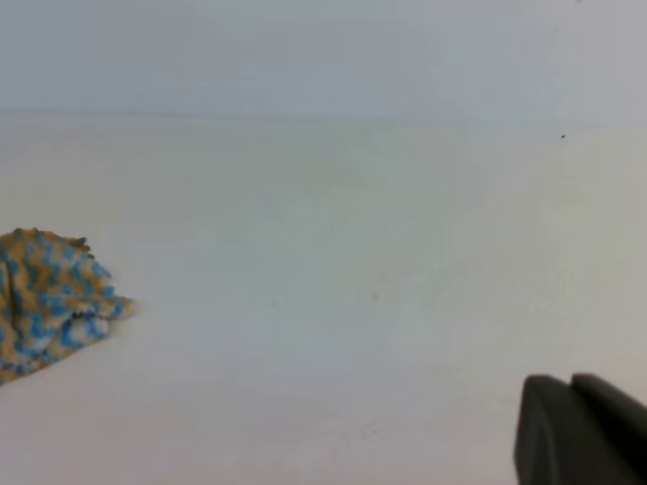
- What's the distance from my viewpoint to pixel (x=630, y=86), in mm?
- 586 mm.
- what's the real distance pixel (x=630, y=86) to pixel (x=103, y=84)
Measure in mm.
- 498 mm.
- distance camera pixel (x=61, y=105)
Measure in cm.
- 59.8 cm.
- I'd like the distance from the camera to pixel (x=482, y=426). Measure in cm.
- 31.9 cm.
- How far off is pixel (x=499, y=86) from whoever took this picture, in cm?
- 58.5 cm.
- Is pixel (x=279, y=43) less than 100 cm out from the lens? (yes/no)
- Yes.
